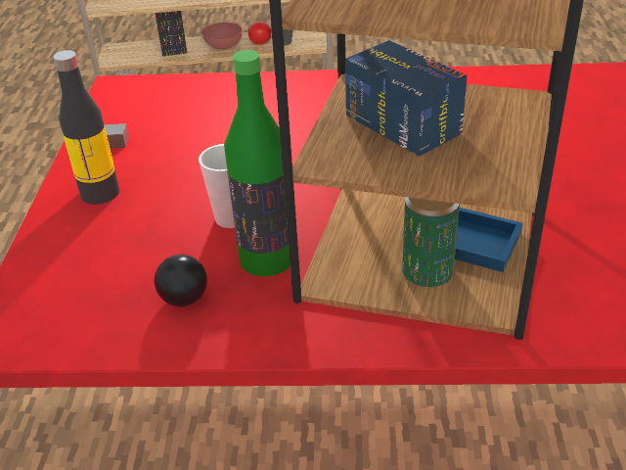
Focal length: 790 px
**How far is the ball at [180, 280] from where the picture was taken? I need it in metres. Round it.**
0.97

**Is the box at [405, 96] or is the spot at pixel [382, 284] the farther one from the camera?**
spot at pixel [382, 284]

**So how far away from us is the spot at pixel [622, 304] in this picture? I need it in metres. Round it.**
0.99

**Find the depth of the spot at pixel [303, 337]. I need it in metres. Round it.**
0.96

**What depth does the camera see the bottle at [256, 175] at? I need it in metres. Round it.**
0.95

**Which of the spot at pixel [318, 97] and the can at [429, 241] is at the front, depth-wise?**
can at [429, 241]

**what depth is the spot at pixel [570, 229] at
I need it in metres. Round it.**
1.10

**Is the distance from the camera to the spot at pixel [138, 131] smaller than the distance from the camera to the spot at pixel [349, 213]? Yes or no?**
No.

